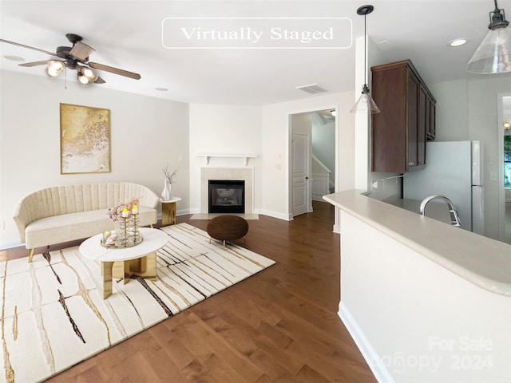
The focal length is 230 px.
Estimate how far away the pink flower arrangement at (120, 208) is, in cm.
251.8
